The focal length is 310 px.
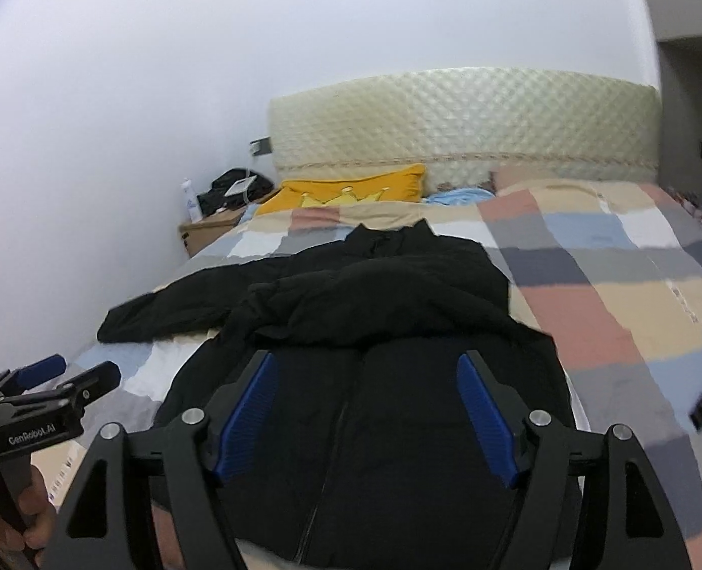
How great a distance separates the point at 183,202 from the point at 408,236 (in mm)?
1279

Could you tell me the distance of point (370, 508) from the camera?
0.24m

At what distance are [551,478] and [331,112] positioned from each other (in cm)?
136.3

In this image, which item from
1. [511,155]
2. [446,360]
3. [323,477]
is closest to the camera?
[323,477]

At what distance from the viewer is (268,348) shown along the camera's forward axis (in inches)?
18.97

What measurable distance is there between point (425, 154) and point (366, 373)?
3.274 ft

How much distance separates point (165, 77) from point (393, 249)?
1.49m

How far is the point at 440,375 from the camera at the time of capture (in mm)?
368

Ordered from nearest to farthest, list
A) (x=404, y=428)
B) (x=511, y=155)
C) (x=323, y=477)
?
1. (x=323, y=477)
2. (x=404, y=428)
3. (x=511, y=155)

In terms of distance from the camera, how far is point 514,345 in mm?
390

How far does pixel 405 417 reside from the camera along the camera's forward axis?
12.73 inches

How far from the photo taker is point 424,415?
0.32 meters

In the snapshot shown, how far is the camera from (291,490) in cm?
26.7

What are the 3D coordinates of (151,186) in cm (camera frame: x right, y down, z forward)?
(-96.7, -45.9, 121.8)

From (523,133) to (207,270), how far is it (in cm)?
115.1

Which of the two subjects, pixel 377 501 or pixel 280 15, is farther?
pixel 280 15

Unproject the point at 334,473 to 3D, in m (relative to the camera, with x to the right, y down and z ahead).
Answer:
(-0.019, 0.198, 0.283)

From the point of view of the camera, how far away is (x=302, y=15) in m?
1.01

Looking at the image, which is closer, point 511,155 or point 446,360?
point 446,360

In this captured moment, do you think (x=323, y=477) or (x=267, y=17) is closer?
(x=323, y=477)

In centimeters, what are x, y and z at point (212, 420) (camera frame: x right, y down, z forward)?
(-3.8, 3.7, 7.3)

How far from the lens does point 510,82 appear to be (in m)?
0.86

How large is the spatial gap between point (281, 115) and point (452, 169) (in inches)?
31.55
